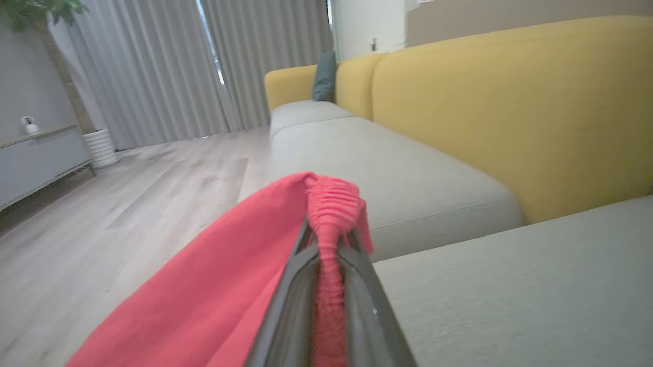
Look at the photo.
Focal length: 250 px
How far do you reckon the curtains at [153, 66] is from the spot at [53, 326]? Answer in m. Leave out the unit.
3.253
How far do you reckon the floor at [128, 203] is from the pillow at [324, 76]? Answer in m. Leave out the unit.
1.802
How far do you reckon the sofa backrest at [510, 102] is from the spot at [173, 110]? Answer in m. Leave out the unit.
3.719
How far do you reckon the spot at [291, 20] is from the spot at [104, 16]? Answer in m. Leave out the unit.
2.153
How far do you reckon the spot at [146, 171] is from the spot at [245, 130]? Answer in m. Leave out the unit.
1.498
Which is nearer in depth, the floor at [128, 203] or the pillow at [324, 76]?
floor
